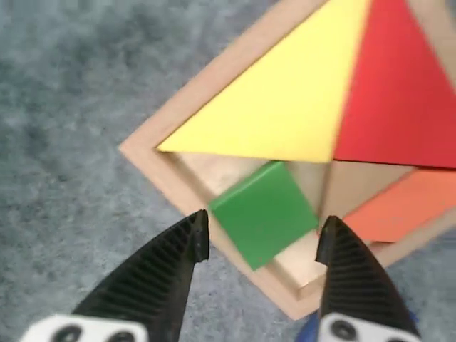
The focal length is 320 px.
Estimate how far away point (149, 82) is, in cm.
13.0
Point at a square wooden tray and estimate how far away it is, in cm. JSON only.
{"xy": [207, 75], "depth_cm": 11.9}
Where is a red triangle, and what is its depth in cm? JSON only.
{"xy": [399, 100], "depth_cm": 12.2}
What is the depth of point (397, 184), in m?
0.14
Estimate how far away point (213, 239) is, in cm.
15.3
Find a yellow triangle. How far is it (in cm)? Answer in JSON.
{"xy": [285, 107], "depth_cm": 12.3}
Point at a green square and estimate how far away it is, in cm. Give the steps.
Position in the image: (263, 209)
Edges: (230, 238), (300, 189)
Size in pixels = √((300 - 230)² + (238 - 189)²) = 85 px
Real size ≈ 3.7 cm
Distance = focal length × real size / size in pixels = 320 × 3.7 / 85 = 13.9 cm
